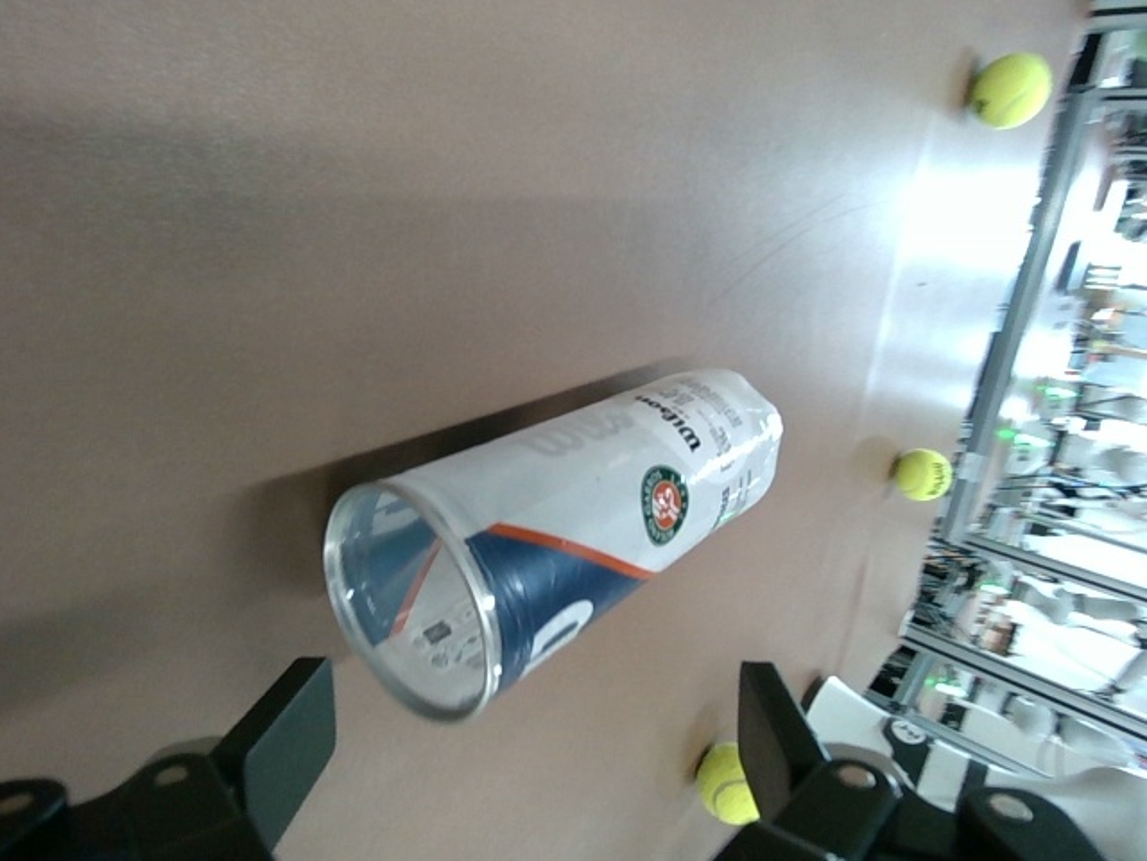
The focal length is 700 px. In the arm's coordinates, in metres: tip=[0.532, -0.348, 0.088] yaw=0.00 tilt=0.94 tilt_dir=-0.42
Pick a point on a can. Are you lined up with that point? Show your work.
Can: at (468, 564)
Where the gripper would land, going straight down: (298, 555)
Offset right in the image ≈ 0.016 m
Offset up in the image ≈ 0.015 m
Image right, in the arm's axes = (cos(yaw), sin(yaw)) = (cos(0.00), sin(0.00)) = (1.000, 0.000)
Image up, in the arm's axes = (-sin(yaw), cos(yaw)) = (0.000, 1.000)
Move = offset right * image right + offset up * image up = 0.016 * (1.000, 0.000) + 0.015 * (0.000, 1.000) = (0.016, 0.015) m
Target = tip + move = (0.532, -0.348) + (0.016, 0.015) = (0.548, -0.333) m
Length of the move = sqrt(0.016^2 + 0.015^2) = 0.022 m
Lined up (within 0.02 m)? 0.022 >= 0.02, so no
